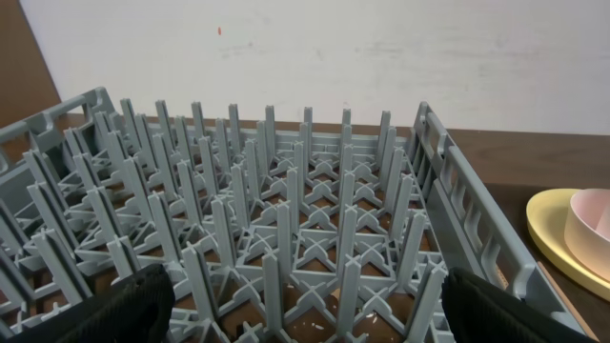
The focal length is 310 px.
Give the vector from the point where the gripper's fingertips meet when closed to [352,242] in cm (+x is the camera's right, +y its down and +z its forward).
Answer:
(3.8, 2.4, 16.0)

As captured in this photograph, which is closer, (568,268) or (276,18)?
(568,268)

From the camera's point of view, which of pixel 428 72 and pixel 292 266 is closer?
pixel 292 266

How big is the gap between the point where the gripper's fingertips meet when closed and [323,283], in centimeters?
18.4

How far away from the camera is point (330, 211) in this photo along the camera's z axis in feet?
1.177

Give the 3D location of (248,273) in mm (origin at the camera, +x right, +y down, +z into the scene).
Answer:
(-55, 94, 287)

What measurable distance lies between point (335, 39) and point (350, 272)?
45.2cm

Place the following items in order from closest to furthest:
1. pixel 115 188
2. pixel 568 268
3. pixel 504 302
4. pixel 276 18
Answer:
1. pixel 504 302
2. pixel 568 268
3. pixel 115 188
4. pixel 276 18

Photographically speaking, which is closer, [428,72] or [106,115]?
[106,115]

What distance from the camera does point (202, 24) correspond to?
0.540 m

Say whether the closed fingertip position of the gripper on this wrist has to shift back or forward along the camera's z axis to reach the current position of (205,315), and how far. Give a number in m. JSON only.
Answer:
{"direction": "forward", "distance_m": 0.141}

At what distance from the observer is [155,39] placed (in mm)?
557

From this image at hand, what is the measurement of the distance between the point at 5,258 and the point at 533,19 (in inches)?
29.04

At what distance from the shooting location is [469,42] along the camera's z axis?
1.728 feet

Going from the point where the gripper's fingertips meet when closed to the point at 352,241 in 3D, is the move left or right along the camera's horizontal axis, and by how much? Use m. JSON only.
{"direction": "right", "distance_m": 0.038}

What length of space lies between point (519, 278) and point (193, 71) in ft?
1.914

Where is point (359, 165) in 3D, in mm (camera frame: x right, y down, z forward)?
(72, -10, 430)

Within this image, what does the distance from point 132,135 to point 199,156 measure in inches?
3.72

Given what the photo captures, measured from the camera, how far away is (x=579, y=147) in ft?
1.804

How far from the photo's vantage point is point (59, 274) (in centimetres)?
22.4

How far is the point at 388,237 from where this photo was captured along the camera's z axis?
32.1 cm

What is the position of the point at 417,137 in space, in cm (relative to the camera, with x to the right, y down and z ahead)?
(15.6, -4.9, 43.6)

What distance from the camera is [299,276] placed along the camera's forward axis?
283 mm

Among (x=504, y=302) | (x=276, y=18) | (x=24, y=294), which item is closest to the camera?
(x=504, y=302)

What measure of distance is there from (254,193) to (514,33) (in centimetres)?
50.6

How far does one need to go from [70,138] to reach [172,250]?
0.699 ft

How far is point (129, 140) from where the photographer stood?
441 millimetres
